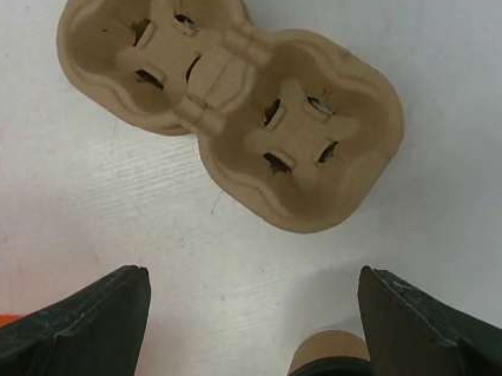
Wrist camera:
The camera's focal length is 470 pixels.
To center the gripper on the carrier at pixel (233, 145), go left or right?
left
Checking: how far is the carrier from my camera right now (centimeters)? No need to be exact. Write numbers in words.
twenty-nine centimetres
